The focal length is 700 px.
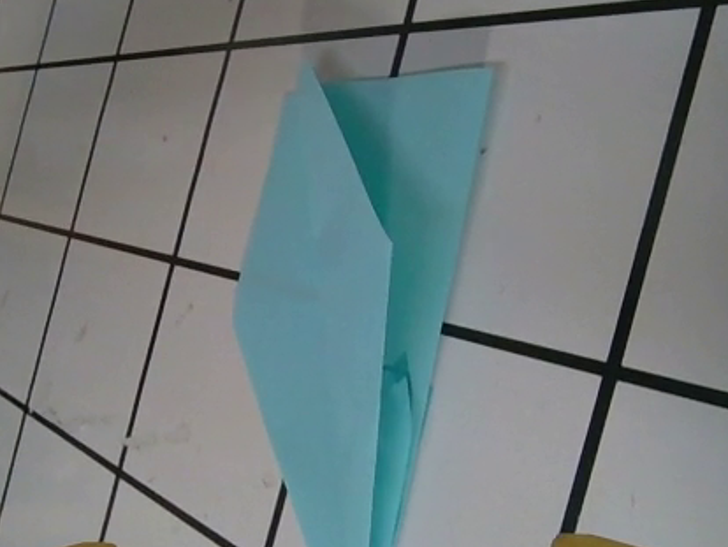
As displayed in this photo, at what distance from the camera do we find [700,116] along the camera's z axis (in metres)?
0.185

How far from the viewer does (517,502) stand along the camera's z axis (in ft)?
0.628

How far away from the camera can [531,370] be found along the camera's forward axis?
0.198m

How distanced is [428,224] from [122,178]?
0.193 m

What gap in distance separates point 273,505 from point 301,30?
18.8 cm

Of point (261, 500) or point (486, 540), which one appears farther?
point (261, 500)

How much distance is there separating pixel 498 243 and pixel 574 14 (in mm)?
71

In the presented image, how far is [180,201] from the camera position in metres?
0.317

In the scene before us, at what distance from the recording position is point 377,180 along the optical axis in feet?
0.809

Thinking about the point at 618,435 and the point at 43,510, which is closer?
the point at 618,435

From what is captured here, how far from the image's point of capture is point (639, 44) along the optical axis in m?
0.200

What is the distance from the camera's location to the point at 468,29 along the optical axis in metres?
0.237

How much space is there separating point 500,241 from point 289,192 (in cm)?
9.5

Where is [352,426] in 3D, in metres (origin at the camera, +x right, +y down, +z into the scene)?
(-0.004, 0.051, 0.228)

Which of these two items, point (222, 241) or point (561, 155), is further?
point (222, 241)

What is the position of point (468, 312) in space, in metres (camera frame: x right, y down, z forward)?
(0.032, 0.012, 0.214)

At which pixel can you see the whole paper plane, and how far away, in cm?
(352, 368), 23.6 cm

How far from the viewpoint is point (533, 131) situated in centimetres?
21.4
